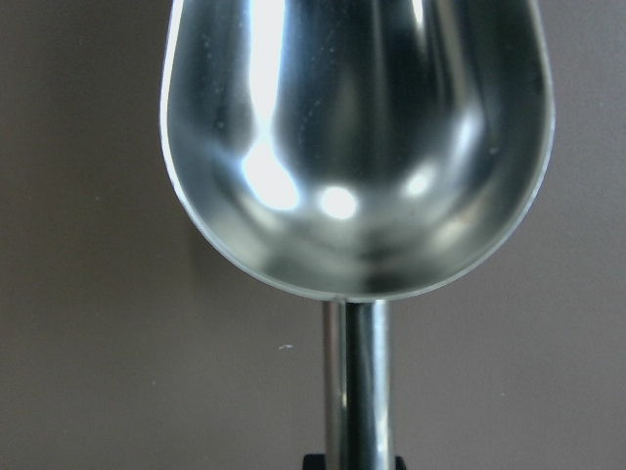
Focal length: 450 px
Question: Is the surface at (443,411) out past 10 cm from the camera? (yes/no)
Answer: Yes

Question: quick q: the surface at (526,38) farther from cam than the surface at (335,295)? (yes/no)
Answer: Yes

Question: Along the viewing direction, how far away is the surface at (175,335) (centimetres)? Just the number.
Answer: 19.4

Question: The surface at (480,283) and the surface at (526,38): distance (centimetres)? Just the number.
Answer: 9.7

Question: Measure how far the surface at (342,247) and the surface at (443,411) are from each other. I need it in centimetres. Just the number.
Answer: 11.4

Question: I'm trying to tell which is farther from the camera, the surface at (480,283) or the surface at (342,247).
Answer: surface at (480,283)

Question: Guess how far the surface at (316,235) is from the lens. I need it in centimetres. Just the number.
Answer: 13.5

